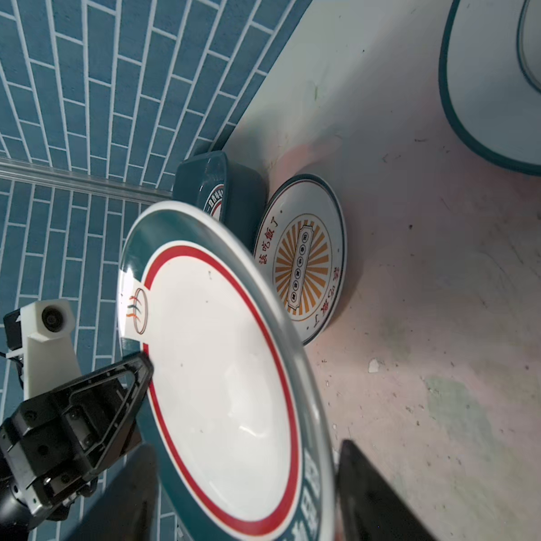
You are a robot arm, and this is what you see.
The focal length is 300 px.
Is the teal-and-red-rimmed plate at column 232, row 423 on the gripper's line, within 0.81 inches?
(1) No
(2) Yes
1
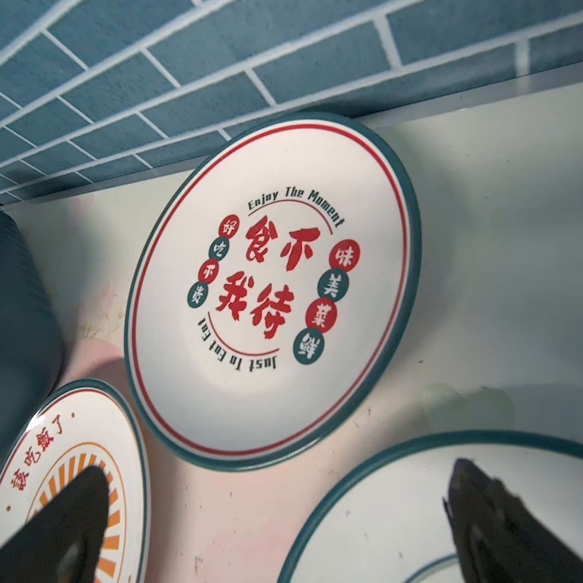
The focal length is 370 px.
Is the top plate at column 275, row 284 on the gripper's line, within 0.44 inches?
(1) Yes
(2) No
2
